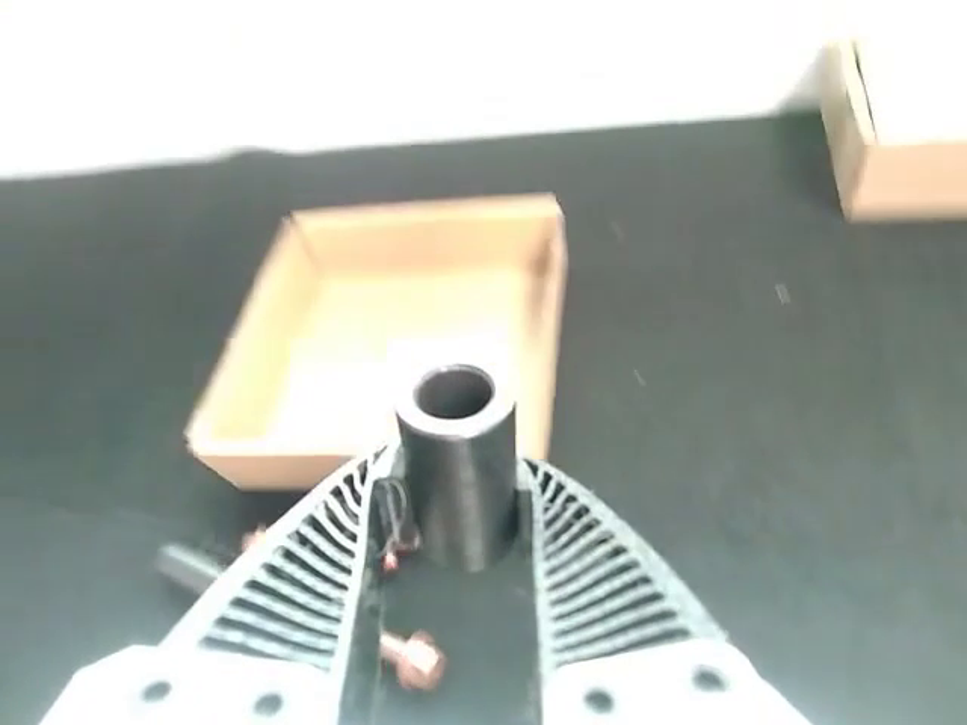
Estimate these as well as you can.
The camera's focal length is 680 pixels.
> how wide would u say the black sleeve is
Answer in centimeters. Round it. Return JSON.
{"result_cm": 2}
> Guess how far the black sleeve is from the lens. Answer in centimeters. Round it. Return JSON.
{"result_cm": 10}
